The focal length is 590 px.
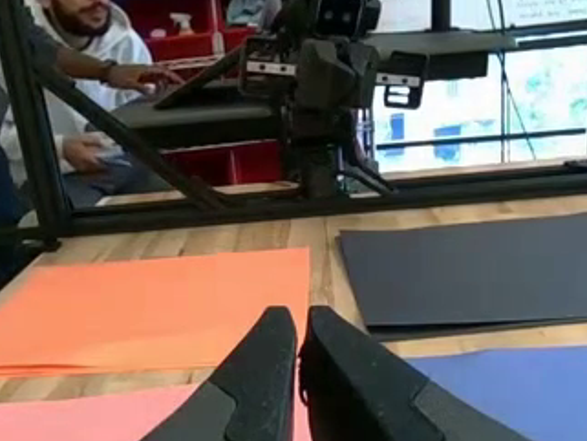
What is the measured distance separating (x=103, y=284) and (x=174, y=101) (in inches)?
23.60

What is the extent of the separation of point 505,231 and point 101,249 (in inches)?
18.14

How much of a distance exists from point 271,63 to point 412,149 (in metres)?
3.011

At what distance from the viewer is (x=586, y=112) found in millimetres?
3599

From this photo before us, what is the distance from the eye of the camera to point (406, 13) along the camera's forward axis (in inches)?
118.33

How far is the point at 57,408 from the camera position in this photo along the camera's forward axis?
0.403 meters

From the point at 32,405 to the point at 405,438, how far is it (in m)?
0.414

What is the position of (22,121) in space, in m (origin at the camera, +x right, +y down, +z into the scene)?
(-0.329, -0.120, 0.699)

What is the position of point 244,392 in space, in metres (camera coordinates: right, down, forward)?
(-0.006, 0.021, 0.070)

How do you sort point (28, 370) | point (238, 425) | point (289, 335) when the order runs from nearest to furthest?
point (238, 425)
point (289, 335)
point (28, 370)

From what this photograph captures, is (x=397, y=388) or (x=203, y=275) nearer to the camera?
(x=397, y=388)

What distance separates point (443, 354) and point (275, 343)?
1.243 ft

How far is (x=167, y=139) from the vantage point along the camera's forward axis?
1.082 metres

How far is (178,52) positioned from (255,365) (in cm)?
233.5

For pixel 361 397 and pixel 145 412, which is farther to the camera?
pixel 145 412

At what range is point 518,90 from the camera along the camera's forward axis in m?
3.509

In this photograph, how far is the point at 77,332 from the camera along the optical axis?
0.508 meters

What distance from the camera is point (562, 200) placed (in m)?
0.739

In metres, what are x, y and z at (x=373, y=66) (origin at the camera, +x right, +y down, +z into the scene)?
(0.076, -0.147, 0.581)

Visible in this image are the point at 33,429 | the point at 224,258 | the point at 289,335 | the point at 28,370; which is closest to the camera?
the point at 289,335

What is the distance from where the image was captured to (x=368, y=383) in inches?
2.93

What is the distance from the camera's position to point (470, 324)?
476 mm
